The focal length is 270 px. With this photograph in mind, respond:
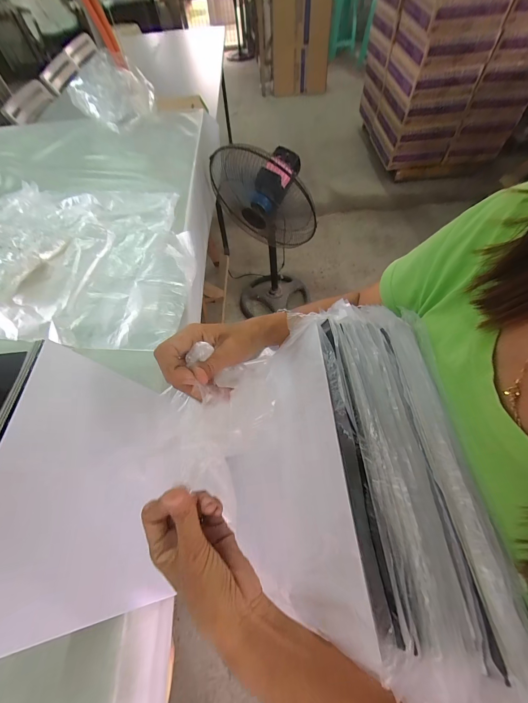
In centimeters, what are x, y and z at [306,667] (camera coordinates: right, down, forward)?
(3.2, 23.4, 20.2)

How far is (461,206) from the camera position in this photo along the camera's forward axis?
64.80 inches

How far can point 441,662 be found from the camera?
0.161 metres

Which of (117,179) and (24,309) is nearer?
(24,309)

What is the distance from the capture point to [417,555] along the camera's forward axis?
0.186 meters

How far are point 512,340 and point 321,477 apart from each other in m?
0.174

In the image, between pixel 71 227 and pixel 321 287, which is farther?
pixel 321 287

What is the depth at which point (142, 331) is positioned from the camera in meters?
0.489

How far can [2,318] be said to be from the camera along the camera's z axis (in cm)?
50.4

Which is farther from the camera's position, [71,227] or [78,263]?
[71,227]

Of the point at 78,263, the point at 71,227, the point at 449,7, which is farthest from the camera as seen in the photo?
the point at 449,7

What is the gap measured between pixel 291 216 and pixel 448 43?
1136mm

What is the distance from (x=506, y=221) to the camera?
198mm

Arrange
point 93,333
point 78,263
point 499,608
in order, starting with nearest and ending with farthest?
point 499,608
point 93,333
point 78,263

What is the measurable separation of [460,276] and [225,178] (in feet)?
2.682

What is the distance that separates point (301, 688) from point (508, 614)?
0.487 feet

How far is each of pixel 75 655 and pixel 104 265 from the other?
0.593 metres

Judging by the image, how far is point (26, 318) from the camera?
50.0cm

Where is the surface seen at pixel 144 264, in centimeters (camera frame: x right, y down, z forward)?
(-24.9, -18.0, 56.8)

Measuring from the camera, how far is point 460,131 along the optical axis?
4.817ft

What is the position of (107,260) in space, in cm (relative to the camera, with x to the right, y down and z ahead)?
(-33.3, -19.3, 58.1)

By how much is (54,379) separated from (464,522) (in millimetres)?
388

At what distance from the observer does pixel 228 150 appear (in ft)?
2.489
